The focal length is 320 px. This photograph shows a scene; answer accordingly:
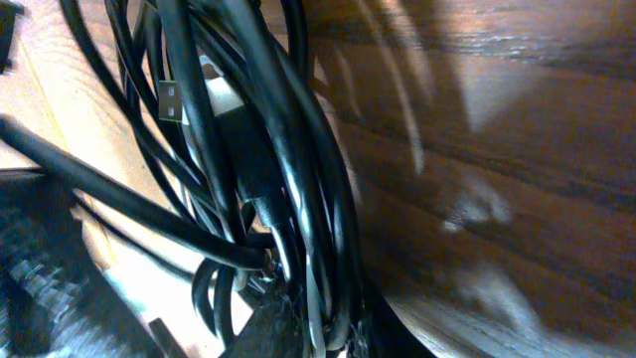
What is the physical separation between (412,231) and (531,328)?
28 mm

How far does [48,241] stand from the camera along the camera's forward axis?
3.37 inches

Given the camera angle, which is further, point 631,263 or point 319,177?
point 319,177

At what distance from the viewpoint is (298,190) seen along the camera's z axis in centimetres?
6.7

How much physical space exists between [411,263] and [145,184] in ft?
0.838

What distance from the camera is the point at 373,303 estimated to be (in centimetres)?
7.1

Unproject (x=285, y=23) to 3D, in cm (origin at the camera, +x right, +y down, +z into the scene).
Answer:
(-0.7, -3.8, 7.8)

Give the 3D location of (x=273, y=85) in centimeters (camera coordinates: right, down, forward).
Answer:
(-0.8, -1.8, 6.3)

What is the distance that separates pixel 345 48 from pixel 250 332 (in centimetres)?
6.2

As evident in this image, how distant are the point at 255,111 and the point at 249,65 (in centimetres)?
1.2

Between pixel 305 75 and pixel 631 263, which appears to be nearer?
pixel 631 263

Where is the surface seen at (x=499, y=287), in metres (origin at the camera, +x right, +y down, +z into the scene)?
(0.036, 0.022, 0.063)

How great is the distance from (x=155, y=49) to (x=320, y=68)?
0.067m

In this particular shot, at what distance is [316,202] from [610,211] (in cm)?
4.8

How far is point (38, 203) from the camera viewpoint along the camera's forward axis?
0.304ft

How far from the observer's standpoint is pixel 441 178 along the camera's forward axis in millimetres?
64

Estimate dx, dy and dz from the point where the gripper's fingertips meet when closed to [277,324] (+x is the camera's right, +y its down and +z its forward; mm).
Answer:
(-8, -4, -27)

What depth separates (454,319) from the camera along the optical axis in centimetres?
7.5

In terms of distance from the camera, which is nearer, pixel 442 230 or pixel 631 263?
pixel 631 263

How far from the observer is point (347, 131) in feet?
0.257

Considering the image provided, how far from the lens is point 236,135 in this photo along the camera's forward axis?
74 millimetres

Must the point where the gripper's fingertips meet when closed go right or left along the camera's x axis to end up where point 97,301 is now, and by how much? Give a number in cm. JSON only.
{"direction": "left", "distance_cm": 5.4}

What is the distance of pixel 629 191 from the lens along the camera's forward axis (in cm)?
4.4

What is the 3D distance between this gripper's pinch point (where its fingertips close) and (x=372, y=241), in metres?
0.025
